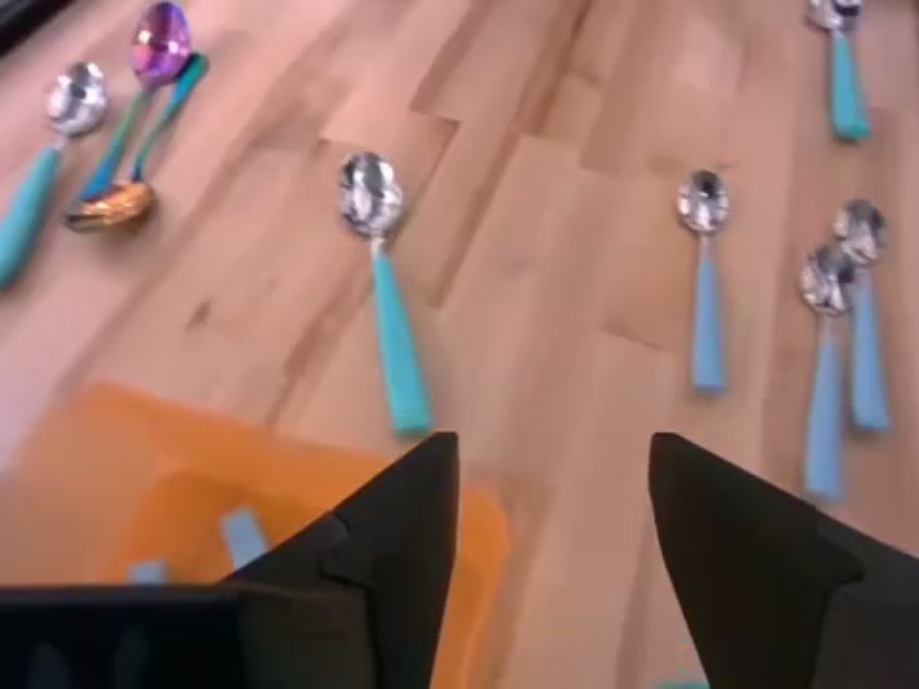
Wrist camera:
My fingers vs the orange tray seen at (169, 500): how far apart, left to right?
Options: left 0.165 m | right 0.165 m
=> left 0.165 m
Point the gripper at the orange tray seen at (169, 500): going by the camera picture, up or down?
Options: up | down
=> down
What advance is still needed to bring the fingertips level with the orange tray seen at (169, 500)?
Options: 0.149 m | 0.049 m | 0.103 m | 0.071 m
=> 0.149 m
